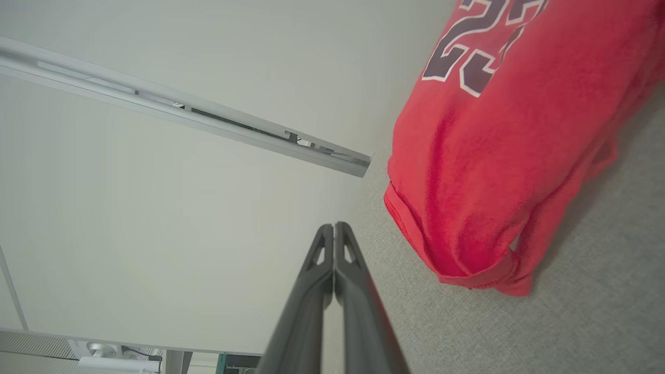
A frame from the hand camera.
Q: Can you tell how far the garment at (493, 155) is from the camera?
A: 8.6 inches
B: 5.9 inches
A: B: 5.9 inches
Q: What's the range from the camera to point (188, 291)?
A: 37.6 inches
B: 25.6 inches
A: A: 37.6 inches
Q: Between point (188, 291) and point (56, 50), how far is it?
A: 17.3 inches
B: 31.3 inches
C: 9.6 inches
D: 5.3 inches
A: B: 31.3 inches
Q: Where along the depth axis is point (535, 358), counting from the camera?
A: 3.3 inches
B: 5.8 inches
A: B: 5.8 inches
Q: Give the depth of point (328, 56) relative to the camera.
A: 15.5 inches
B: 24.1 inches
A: B: 24.1 inches
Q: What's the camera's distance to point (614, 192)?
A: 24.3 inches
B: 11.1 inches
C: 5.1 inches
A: C: 5.1 inches
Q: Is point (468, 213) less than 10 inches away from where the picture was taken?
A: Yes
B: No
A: A: Yes
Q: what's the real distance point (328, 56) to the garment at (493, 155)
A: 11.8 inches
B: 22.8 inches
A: B: 22.8 inches
